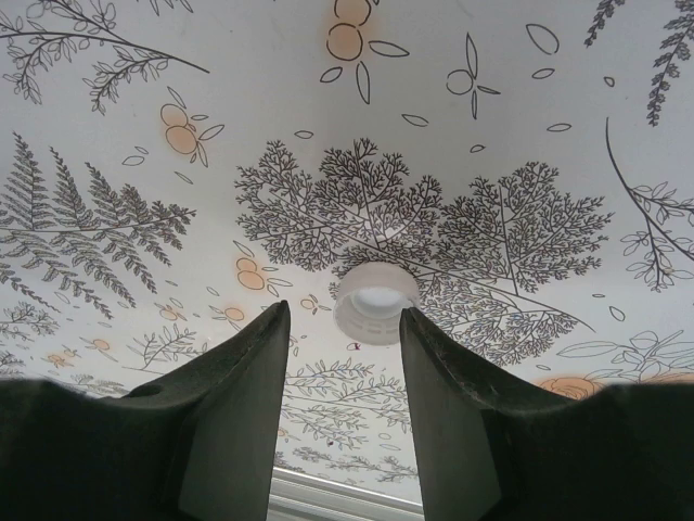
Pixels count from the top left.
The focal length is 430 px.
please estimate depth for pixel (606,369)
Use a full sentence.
Looking through the camera, pixel (606,369) is about 167 millimeters away.
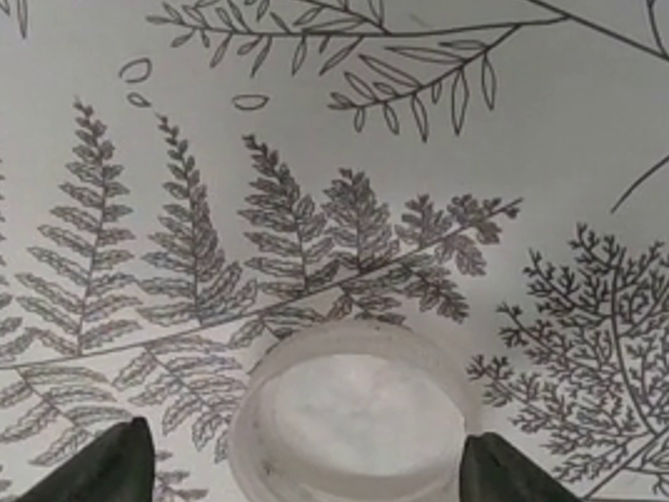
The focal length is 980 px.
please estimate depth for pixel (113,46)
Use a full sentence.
Looking through the camera, pixel (113,46) is about 141 millimeters away.
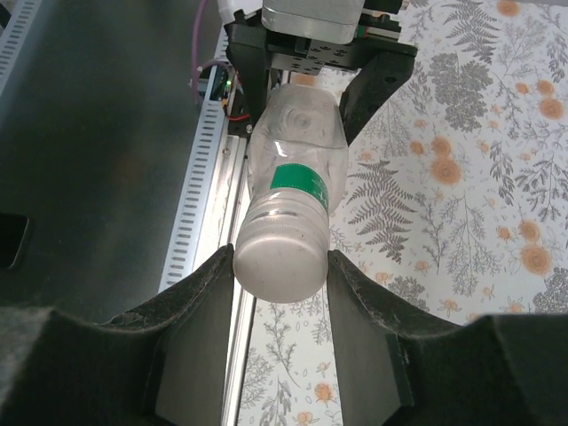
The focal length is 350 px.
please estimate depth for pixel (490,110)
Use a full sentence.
Looking through the camera, pixel (490,110) is about 563 millimeters away.
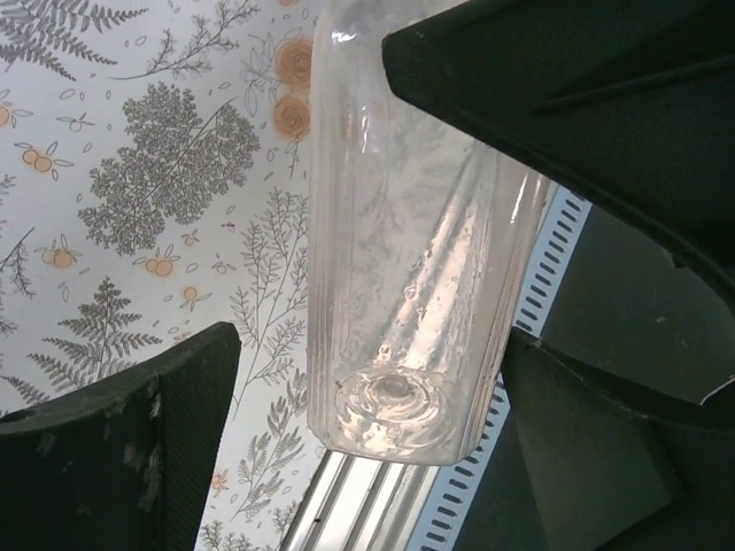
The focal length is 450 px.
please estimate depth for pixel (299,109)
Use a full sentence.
Looking through the camera, pixel (299,109) is about 333 millimeters away.
